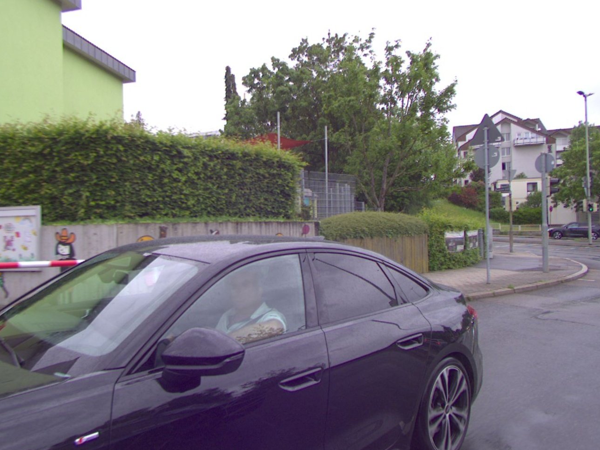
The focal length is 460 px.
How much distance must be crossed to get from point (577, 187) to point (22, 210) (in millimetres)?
53760

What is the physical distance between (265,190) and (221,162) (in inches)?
61.3

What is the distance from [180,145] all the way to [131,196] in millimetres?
1478

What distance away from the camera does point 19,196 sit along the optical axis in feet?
26.8

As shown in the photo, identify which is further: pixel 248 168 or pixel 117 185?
pixel 248 168

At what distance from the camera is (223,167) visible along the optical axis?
10.2 m

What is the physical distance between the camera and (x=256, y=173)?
10.8 meters

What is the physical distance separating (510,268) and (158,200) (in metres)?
12.0

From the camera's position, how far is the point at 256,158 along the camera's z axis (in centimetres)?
1094

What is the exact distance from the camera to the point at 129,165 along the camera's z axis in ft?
27.5

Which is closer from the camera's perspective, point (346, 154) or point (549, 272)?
point (549, 272)

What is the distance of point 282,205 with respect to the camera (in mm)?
11804

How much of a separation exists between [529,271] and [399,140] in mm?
12232

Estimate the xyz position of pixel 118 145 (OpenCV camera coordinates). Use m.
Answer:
(-3.32, -1.41, 8.15)

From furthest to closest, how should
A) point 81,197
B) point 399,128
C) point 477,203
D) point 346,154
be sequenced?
point 477,203, point 346,154, point 399,128, point 81,197

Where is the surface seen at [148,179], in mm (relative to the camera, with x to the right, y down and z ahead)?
(-2939, -844, 8689)

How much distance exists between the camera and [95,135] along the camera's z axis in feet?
26.3

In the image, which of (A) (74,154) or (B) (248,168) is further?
(B) (248,168)

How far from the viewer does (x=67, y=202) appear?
26.4 ft

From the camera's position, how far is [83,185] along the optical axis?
26.4 feet

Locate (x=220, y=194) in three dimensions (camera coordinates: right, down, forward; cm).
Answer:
(-176, -64, 1006)

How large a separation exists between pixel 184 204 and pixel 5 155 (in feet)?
11.4

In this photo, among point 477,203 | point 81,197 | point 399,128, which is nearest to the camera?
point 81,197
